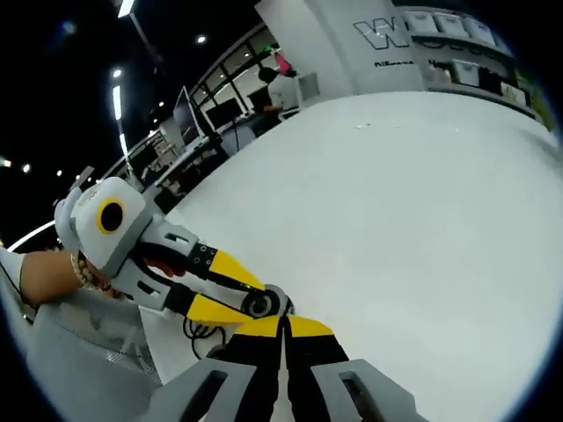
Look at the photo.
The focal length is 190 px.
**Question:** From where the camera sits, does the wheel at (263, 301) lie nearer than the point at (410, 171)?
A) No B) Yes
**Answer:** B

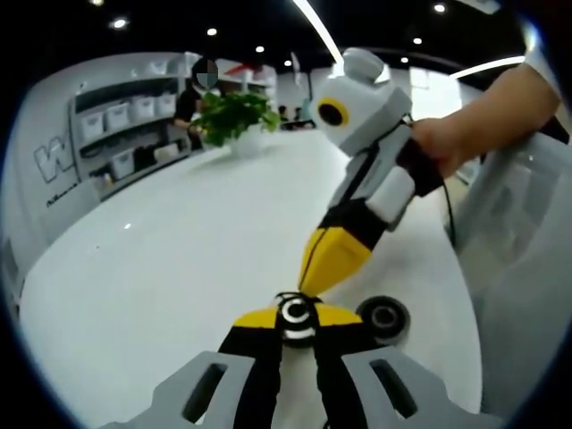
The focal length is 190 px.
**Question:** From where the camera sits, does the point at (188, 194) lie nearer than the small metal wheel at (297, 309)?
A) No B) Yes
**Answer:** A

